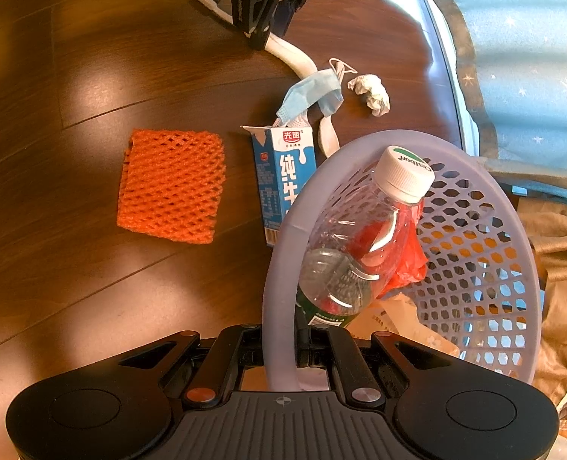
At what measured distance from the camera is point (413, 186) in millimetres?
109

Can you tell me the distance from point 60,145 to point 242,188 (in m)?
0.177

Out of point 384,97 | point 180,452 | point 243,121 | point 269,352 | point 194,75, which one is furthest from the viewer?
point 384,97

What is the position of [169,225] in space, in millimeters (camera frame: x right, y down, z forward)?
(-88, -4, 206)

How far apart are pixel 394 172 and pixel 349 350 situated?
0.074m

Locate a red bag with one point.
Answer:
[408, 264]

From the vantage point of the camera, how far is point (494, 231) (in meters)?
0.164

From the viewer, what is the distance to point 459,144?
1.953ft

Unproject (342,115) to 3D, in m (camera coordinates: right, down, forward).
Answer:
(0.075, -0.149, 0.337)

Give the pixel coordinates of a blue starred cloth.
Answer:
[528,62]

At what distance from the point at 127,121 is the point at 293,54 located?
0.185 meters

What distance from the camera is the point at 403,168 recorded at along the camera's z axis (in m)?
0.106

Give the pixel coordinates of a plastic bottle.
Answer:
(359, 249)

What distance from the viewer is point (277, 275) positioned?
0.315 ft

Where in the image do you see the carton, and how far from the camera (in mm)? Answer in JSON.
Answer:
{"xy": [279, 174], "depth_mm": 244}

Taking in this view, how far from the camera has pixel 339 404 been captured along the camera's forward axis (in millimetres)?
52

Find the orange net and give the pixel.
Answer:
(170, 185)

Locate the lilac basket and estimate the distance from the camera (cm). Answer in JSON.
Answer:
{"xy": [284, 257], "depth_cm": 9.8}

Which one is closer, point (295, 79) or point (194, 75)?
point (194, 75)

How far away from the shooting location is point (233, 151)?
25.9 cm

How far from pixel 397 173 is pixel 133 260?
0.694 feet

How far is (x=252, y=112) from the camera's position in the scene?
0.265 m

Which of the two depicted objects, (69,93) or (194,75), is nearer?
(69,93)
